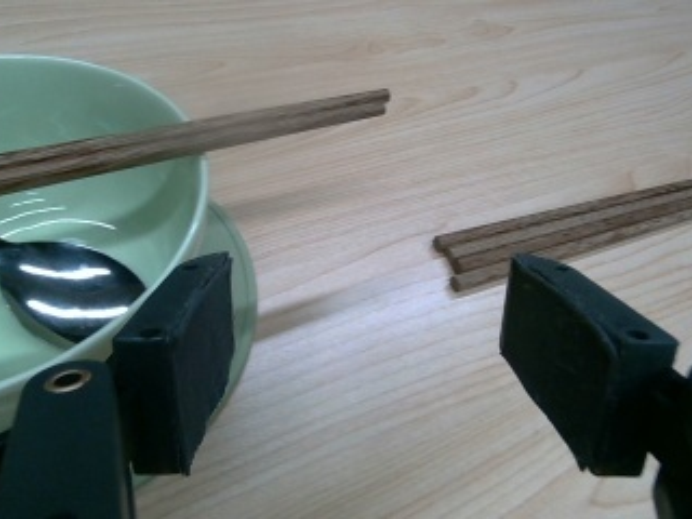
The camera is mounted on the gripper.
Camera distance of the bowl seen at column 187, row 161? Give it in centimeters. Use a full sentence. The range from the camera to the bowl seen at column 187, row 161 is 14.6 cm.
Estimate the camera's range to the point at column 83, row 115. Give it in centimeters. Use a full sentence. Relative to the camera, the point at column 83, row 115 sits at a depth of 16.3 cm.
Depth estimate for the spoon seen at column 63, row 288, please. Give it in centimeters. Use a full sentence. The spoon seen at column 63, row 288 has a depth from the camera of 14.7 cm.
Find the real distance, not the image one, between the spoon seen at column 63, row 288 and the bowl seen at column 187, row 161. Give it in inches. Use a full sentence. A string stretched from the spoon seen at column 63, row 288 to the bowl seen at column 187, row 161 would measure 2.3 in.
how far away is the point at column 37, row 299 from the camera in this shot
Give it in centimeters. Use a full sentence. The z-distance from the camera to the point at column 37, row 299 is 14.3 cm.
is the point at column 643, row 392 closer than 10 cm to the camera Yes.
